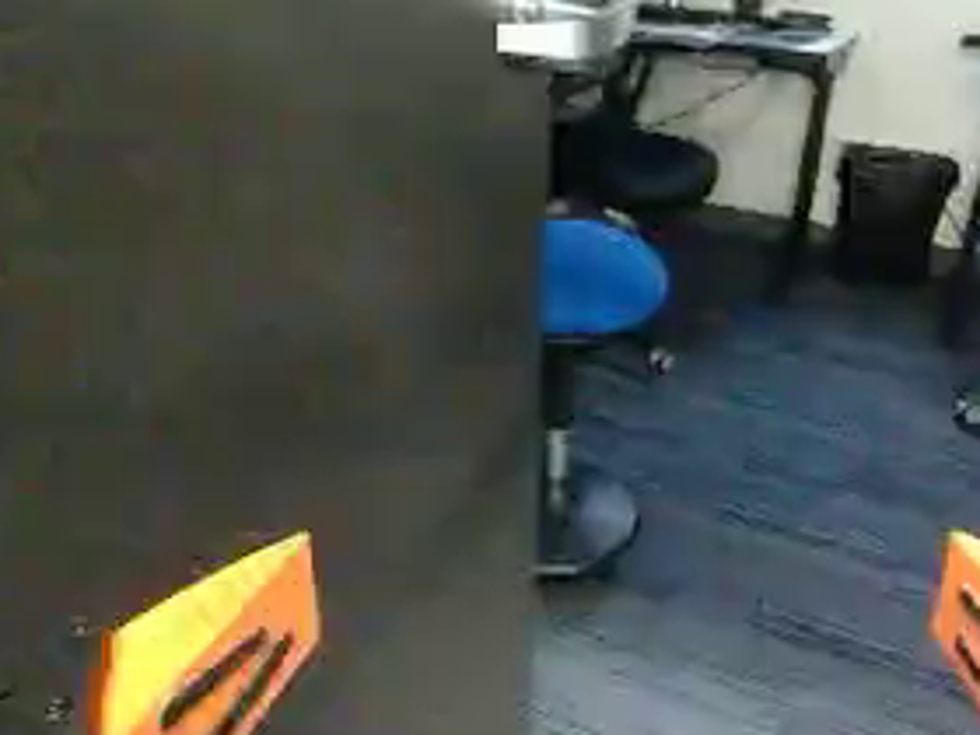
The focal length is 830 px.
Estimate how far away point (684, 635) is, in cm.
138.2
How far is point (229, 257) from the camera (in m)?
0.285
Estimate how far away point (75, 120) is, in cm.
21.1
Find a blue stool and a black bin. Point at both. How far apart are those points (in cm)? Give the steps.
Blue stool: pixel (603, 281), depth ~ 122.9 cm
Black bin: pixel (901, 190), depth ~ 264.4 cm
Difference across the image ~ 103.4 cm
Depth difference = 264.4 - 122.9 = 141.5 cm
Straight-line distance = sqrt(difference across the image**2 + depth difference**2) = sqrt(103.4**2 + 141.5**2) = 175.3 cm
